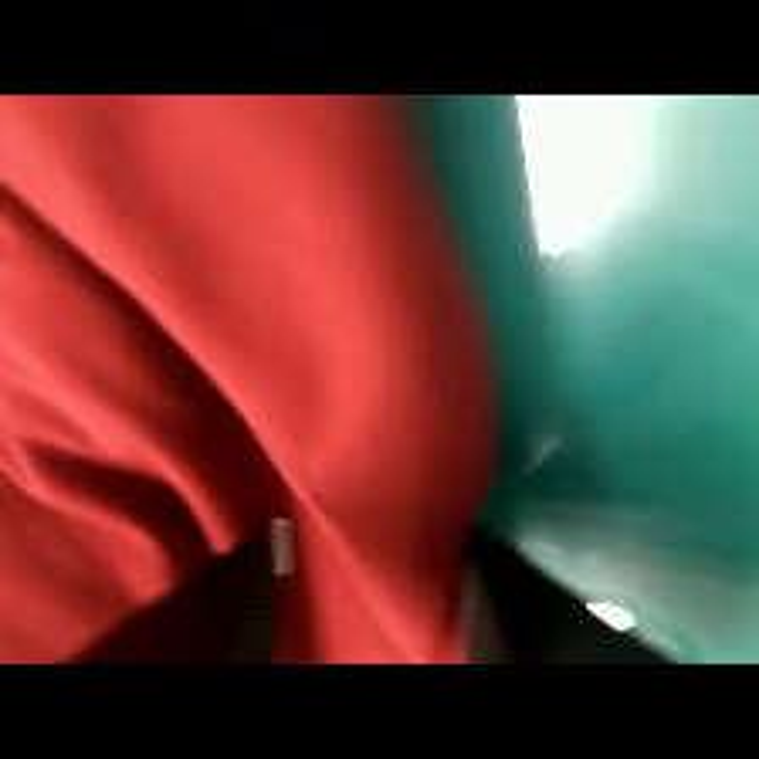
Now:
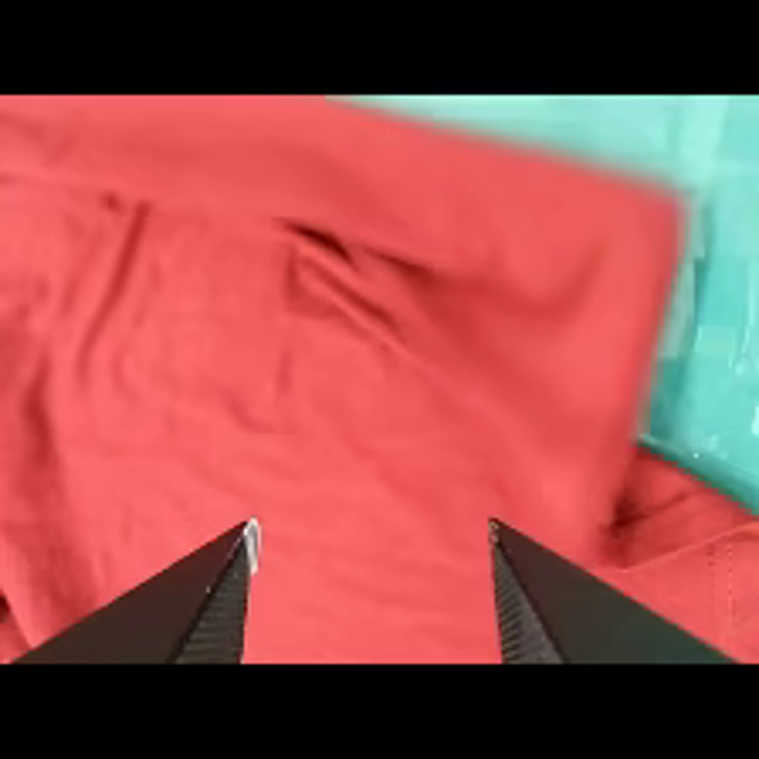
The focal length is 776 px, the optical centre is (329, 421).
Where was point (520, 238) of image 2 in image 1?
out of view
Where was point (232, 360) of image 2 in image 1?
out of view
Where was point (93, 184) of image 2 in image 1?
out of view
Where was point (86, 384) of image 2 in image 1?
out of view
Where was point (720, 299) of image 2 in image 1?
out of view
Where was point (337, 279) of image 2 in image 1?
out of view
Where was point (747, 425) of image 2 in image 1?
out of view
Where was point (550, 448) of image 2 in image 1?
out of view
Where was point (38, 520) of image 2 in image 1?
out of view
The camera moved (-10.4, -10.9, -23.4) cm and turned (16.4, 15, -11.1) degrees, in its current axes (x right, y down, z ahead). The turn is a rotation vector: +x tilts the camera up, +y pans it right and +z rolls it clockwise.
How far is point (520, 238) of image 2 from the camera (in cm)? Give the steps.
Match in image 1: out of view, so can't triangulate
Depth ≈ 32.3 cm
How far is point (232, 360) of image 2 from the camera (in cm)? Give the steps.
Match in image 1: out of view, so can't triangulate
Depth ≈ 38.6 cm
